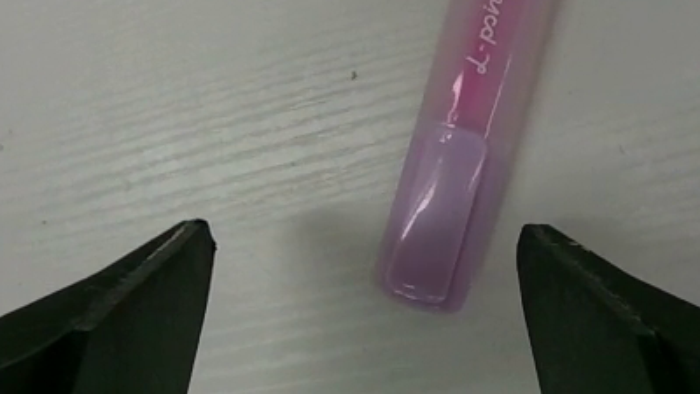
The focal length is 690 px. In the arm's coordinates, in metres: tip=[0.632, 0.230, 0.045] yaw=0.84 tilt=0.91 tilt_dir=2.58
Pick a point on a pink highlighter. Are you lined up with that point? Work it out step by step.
Pink highlighter: at (497, 21)
Going straight down, the gripper lands at: (386, 228)
Gap right in the image ~ 0.028 m
Gap up in the image ~ 0.051 m
Image right, in the arm's axes = (cos(yaw), sin(yaw)) = (cos(0.84), sin(0.84)) = (0.667, 0.745)
Image up, in the arm's axes = (-sin(yaw), cos(yaw)) = (-0.745, 0.667)
Move = gap right * image right + gap up * image up = 0.028 * (0.667, 0.745) + 0.051 * (-0.745, 0.667) = (-0.019, 0.055) m
Goal = tip + move = (0.632, 0.230) + (-0.019, 0.055) = (0.613, 0.285) m
Distance to move = sqrt((-0.019)**2 + 0.055**2) = 0.058 m
Lined up (within 0.02 m)? 0.058 >= 0.02, so no
